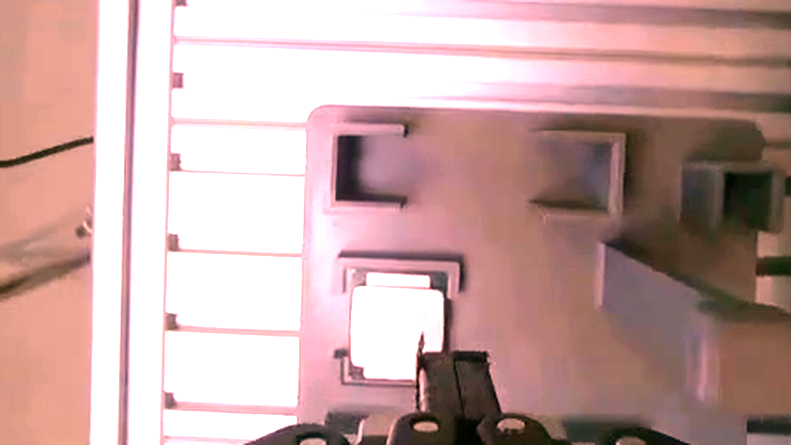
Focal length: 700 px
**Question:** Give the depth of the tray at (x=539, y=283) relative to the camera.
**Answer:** about 33.3 cm

